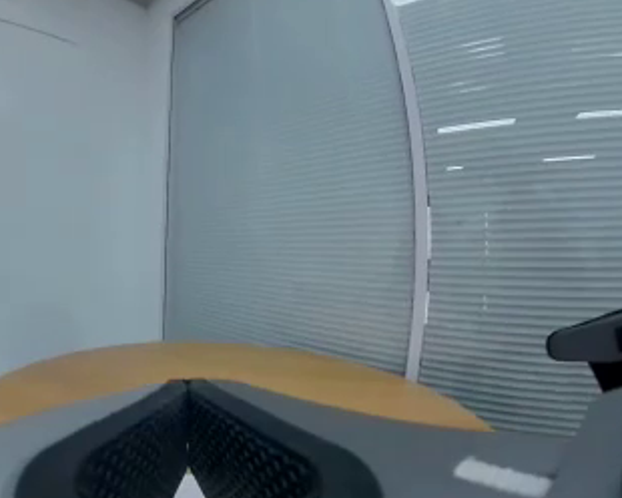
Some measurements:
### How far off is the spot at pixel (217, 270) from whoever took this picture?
1.214 metres

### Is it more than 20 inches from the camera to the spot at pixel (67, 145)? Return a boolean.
true

